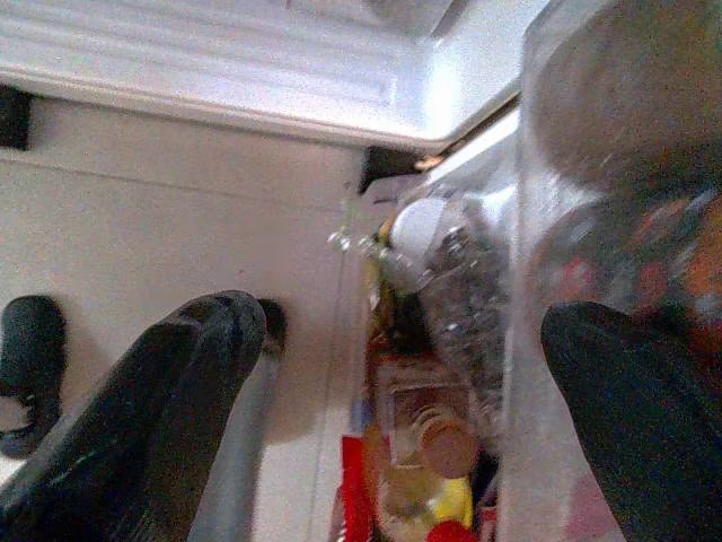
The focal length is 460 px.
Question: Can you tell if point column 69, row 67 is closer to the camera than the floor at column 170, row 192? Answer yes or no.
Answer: Yes.

